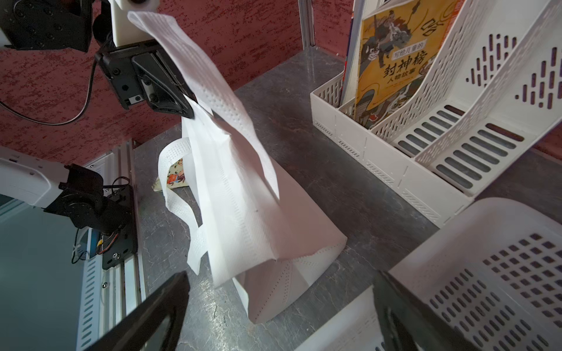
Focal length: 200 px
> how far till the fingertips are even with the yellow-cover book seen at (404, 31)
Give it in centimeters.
The yellow-cover book seen at (404, 31): 28.1 cm.
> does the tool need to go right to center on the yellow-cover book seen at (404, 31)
yes
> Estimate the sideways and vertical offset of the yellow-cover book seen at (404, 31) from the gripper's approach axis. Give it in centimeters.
You'd move 18.3 cm to the right and 13.1 cm up.
